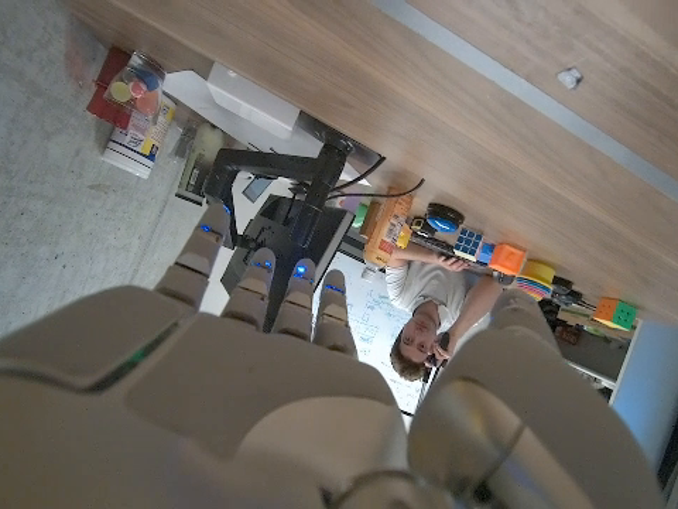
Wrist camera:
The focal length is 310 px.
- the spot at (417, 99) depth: 321 mm.
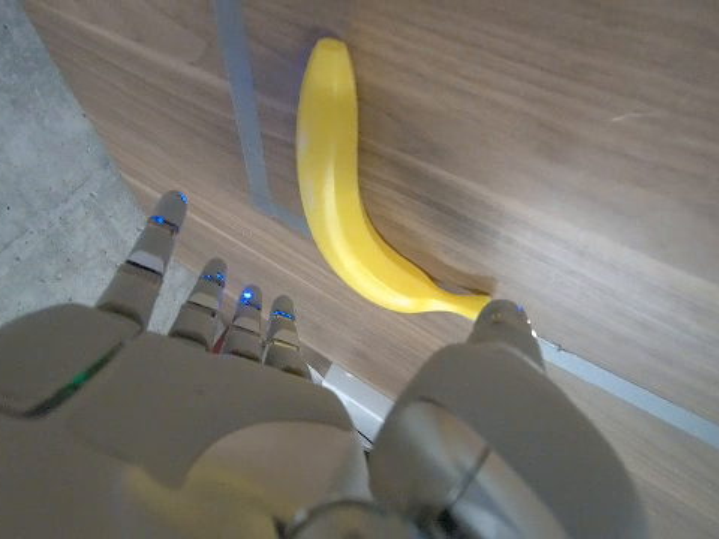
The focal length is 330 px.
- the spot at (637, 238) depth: 156 mm.
